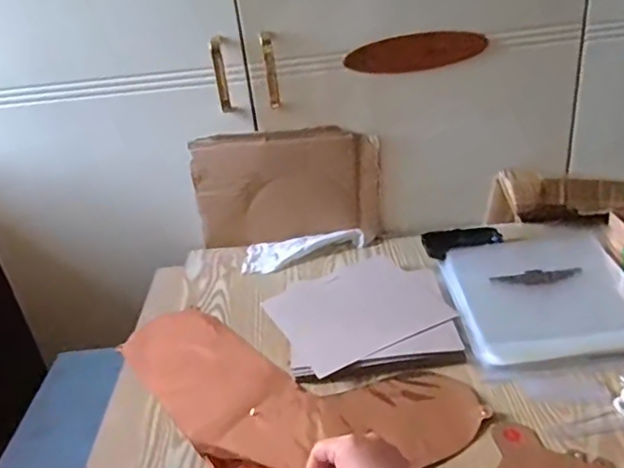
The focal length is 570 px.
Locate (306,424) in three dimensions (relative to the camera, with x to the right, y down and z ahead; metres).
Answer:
(-0.005, 0.197, 0.590)

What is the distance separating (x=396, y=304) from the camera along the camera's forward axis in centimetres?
72.7

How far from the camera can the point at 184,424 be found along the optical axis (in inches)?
23.55

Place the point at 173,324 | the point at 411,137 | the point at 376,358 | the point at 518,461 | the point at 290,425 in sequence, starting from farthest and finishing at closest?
the point at 411,137 → the point at 173,324 → the point at 376,358 → the point at 290,425 → the point at 518,461

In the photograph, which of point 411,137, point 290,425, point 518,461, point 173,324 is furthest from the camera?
point 411,137

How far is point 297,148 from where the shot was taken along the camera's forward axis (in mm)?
848

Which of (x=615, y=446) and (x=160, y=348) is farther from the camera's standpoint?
(x=160, y=348)

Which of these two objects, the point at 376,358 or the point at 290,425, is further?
the point at 376,358

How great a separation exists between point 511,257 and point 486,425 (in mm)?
294

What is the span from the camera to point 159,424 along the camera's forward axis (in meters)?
0.608

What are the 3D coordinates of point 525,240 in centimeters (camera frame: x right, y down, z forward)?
(31.2, 0.9, 83.3)

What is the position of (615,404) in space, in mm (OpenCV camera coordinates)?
(305, 171, 571)

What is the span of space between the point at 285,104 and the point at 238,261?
249mm

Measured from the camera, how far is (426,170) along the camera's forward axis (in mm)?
880

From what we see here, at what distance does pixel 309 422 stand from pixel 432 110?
1.612 ft

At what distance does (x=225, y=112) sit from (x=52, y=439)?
47.2cm

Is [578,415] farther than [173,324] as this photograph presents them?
No

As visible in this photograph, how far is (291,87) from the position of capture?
2.599 feet

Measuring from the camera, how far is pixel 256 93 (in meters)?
0.810

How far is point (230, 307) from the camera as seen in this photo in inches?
31.08

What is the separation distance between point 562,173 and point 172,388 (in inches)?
25.46

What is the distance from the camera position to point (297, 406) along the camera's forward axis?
2.002ft

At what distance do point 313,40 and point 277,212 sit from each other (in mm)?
274
